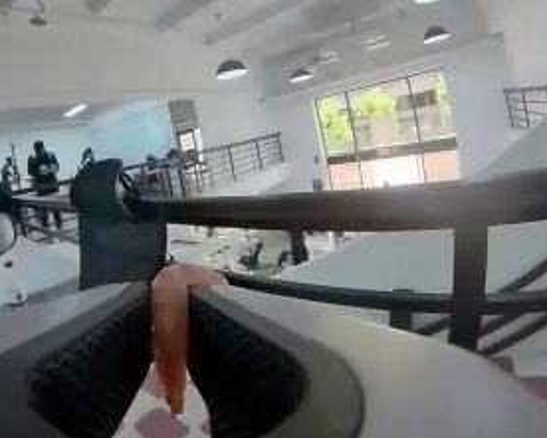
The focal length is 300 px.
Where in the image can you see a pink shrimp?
(165, 337)

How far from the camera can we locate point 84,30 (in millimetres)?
3359

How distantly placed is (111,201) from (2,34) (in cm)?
422.7

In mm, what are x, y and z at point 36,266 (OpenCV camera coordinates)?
(-1044, 284, 1123)

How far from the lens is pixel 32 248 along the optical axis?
1.382 metres

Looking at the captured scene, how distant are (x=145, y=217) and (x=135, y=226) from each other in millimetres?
48

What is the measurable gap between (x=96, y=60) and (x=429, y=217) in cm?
491.5

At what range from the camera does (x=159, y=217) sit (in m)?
0.690

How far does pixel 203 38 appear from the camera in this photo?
5248mm

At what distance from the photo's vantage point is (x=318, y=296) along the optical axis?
73.4cm

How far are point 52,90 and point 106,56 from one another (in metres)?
1.117

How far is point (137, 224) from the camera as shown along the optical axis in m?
0.727

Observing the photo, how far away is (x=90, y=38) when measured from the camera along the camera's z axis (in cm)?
347.8

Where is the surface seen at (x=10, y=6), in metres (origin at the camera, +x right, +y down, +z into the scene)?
(-2.976, -2.405, 1.998)

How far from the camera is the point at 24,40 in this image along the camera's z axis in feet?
8.706
